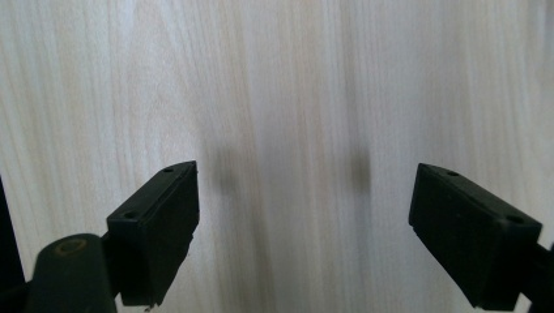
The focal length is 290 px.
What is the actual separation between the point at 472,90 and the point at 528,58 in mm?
27

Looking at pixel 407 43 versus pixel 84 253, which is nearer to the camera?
pixel 84 253

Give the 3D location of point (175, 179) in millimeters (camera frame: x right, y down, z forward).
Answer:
(-29, 7, 81)

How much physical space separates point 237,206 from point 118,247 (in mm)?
64

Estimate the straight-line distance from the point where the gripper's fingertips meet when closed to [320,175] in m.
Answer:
0.02

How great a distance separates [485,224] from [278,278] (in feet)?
0.30

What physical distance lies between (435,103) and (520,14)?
5.0 centimetres

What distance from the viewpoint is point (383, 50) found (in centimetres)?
11.9

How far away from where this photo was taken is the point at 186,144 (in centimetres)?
12.0

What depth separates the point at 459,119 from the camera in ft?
0.41

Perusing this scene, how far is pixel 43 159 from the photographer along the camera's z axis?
118 millimetres

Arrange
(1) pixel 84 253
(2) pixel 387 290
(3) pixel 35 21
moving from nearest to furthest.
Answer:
(1) pixel 84 253, (3) pixel 35 21, (2) pixel 387 290

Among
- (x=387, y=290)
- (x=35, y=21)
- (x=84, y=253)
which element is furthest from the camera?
(x=387, y=290)

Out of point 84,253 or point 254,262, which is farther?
point 254,262

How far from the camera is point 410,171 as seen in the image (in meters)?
0.13

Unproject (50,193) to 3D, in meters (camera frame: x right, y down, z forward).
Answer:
(-0.096, 0.016, 0.120)

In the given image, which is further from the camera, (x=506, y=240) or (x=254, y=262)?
(x=254, y=262)

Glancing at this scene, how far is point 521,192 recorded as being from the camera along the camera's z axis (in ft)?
0.42

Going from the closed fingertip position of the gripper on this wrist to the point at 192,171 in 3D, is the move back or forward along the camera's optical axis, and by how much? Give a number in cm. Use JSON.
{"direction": "back", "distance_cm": 2.2}

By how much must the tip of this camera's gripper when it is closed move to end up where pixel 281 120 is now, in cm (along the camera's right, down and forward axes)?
(-0.7, -2.2, 0.8)

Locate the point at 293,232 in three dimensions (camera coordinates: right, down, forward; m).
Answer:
(0.008, 0.034, 0.127)

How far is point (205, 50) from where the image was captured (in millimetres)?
115

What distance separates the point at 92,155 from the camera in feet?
0.39

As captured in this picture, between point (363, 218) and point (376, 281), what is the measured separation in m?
0.03

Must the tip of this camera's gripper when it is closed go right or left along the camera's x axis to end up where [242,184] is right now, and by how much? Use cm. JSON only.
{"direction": "left", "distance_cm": 2.4}

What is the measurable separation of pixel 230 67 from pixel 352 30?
0.05 m

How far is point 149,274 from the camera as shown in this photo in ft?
0.21
